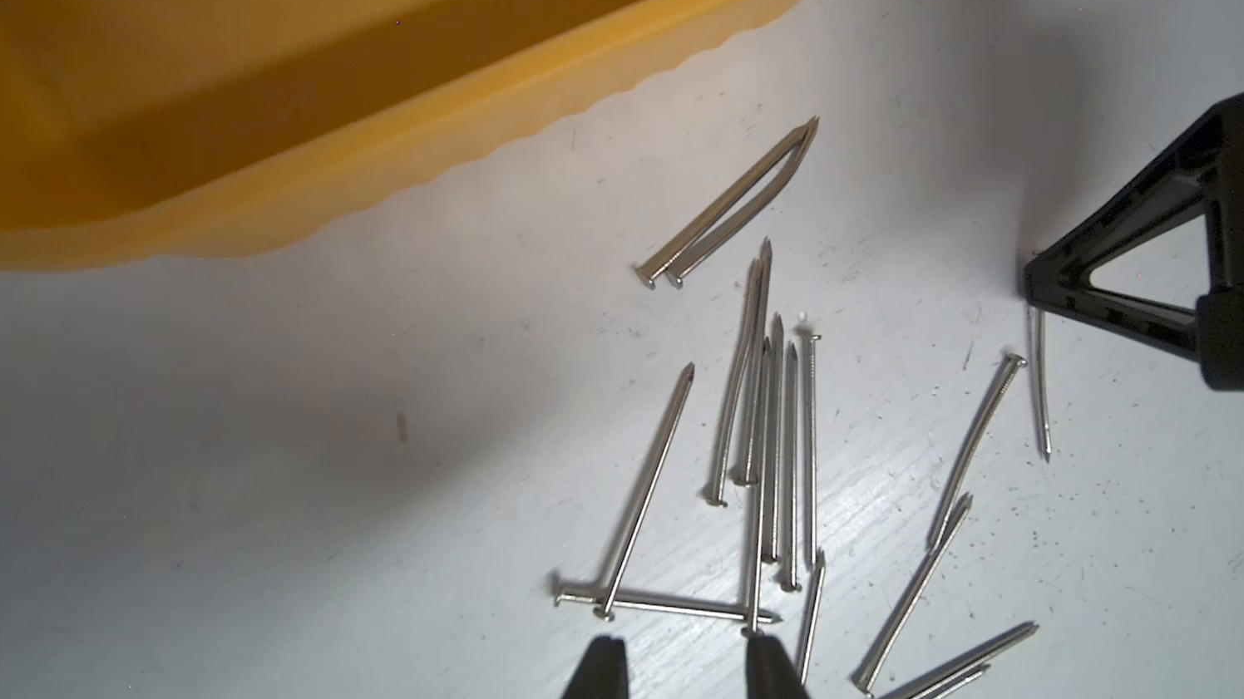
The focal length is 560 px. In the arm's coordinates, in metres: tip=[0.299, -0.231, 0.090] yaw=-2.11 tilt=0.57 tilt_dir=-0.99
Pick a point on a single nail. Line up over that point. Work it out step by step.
Single nail: at (1044, 383)
Going straight down, the gripper lands at: (626, 533)
Gap right in the picture ≈ 0.160 m
Gap up in the picture ≈ 0.041 m
Picture right, in the arm's axes = (cos(yaw), sin(yaw)) = (cos(-2.11), sin(-2.11)) = (-0.513, -0.858)
Picture up, in the arm's axes = (-sin(yaw), cos(yaw)) = (0.858, -0.513)
Move = gap right × picture right + gap up × picture up = 0.160 × (-0.513, -0.858) + 0.041 × (0.858, -0.513) = (-0.047, -0.158) m
New position = tip + move = (0.299, -0.231) + (-0.047, -0.158) = (0.252, -0.389) m
Distance to move = √((-0.047)² + (-0.158)²) = 0.165 m
Lined up before the move (within 0.02 m)? 0.165 ≥ 0.02, so no
